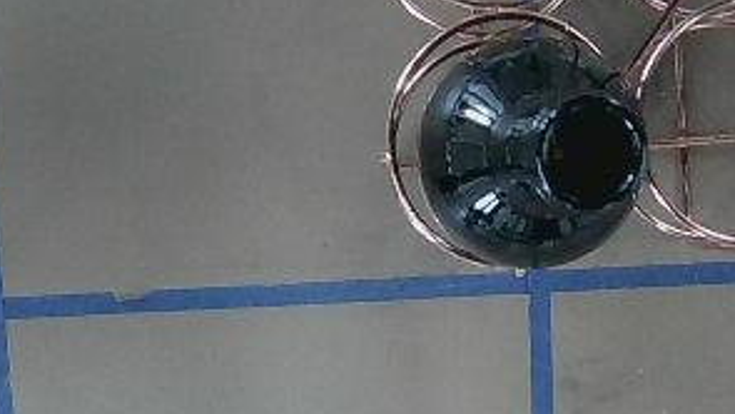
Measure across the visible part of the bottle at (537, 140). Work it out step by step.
True size ≈ 6.9 cm
Edge pixels: (461, 245), (595, 62)
Size in pixels = √((595 − 461)² + (245 − 62)²) = 227 px
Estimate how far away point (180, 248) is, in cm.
51.2
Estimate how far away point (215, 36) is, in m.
0.50
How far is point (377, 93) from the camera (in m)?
0.51
